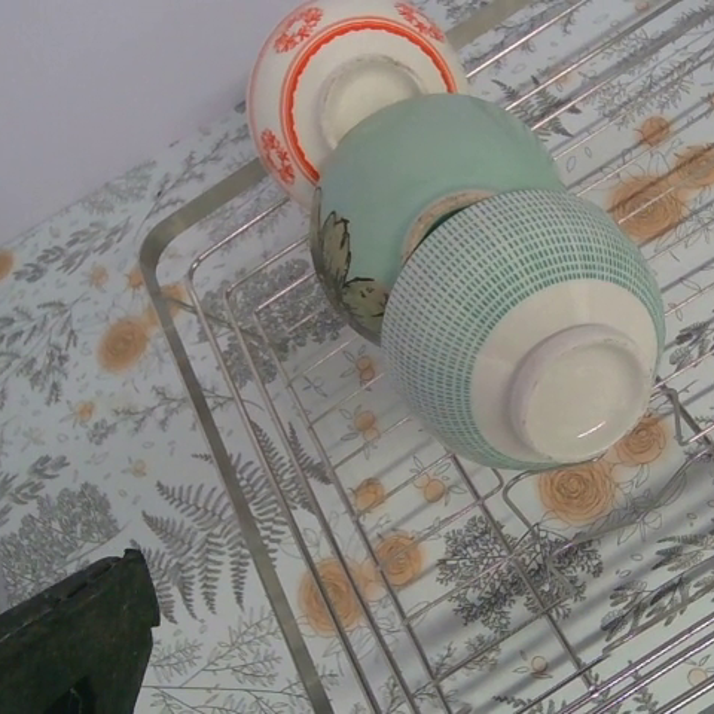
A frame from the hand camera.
In the frame, is the rack at [600, 591] right or left of the jaws? Answer in JSON.
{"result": "right"}
Suppose the gripper slides to the right. Is it moving away from the white bowl at [359, 55]? Answer in JSON.
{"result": true}
Should the gripper go down or up in the frame to widen its gap from the white bowl at [359, 55]? Answer in JSON.
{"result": "down"}
The white bowl at [359, 55] won't move. To reach it, does the rack at [600, 591] go up or down in the image? Answer in JSON.
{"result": "up"}
Would moving the gripper ahead by 83 mm leave its fingertips short of the rack at [600, 591]? Answer in JSON.
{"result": true}
